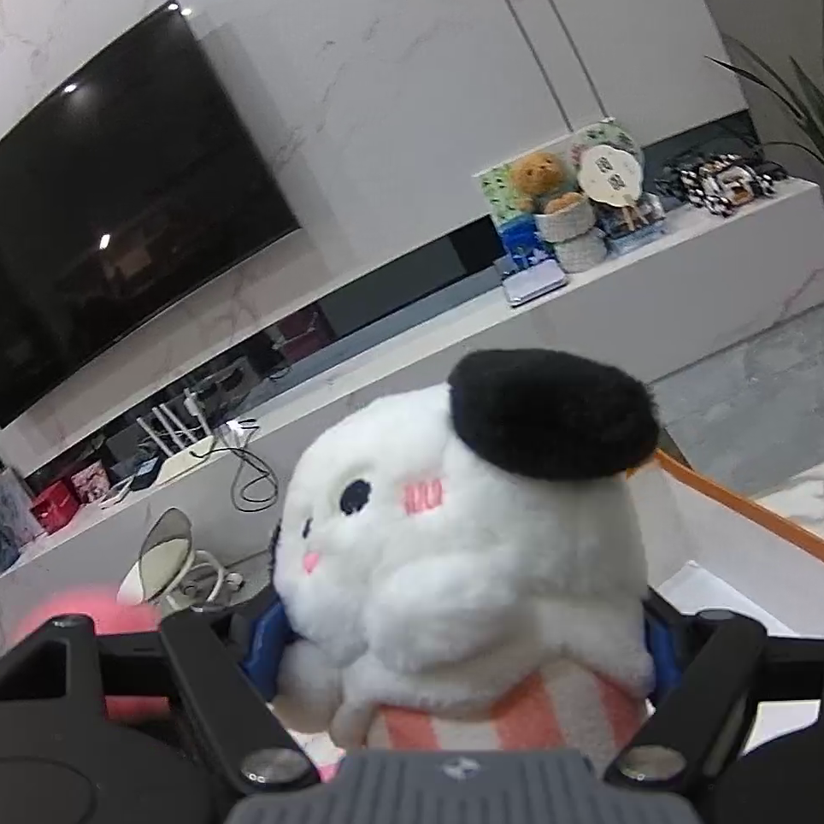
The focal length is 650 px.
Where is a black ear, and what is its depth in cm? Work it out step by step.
Pixel: (553, 408)
Endpoints: (553, 350), (553, 481)
Span in the image = 481 − 350 = 131 px
Actual span ≈ 2.0 cm
Distance from the camera = focal length × actual span ÷ span in the image = 650 × 2.0 ÷ 131 = 9.9 cm
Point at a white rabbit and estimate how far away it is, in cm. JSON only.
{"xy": [468, 538], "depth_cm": 9.4}
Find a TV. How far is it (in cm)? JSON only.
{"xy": [108, 213], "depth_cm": 142.8}
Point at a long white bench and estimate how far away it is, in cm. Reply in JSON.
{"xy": [691, 280], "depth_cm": 142.8}
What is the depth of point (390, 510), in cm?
10.0
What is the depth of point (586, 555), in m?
0.097
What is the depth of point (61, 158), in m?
1.344
